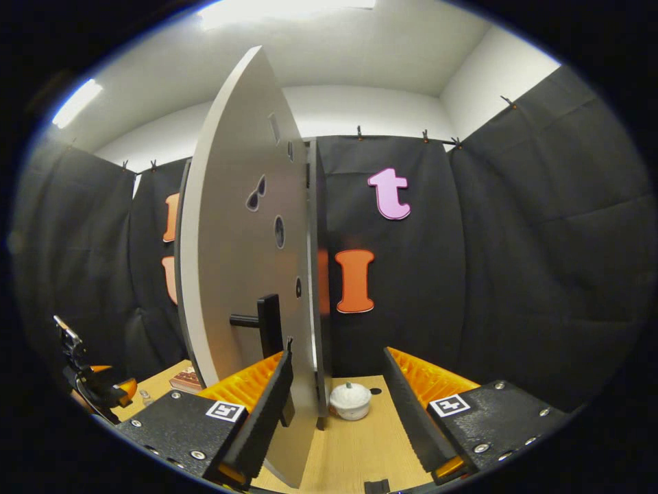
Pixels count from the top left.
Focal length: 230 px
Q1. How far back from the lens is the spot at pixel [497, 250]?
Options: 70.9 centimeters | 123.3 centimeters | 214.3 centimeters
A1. 70.9 centimeters

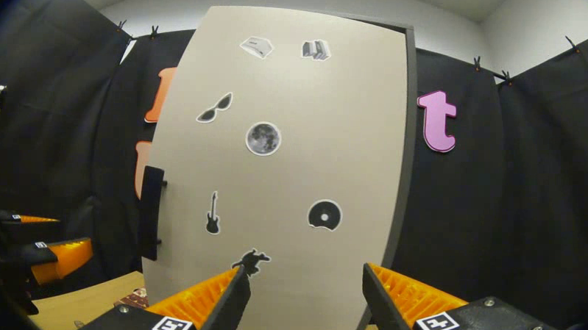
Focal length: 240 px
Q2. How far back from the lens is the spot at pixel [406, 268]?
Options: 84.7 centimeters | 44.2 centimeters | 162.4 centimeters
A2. 84.7 centimeters

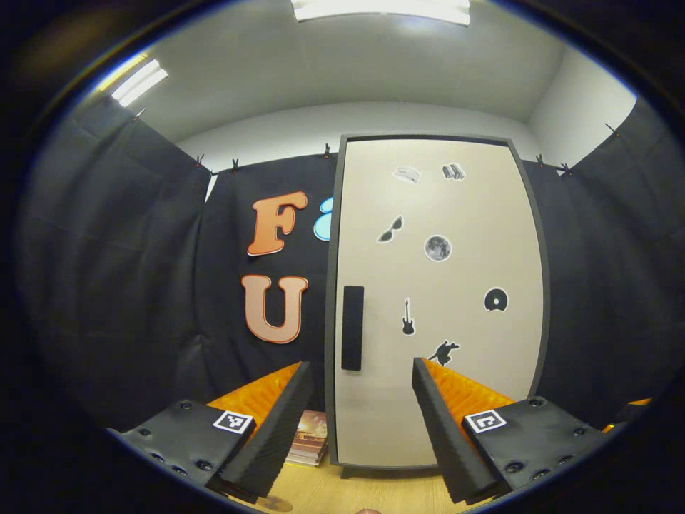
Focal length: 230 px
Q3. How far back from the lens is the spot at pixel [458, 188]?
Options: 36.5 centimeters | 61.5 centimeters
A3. 36.5 centimeters

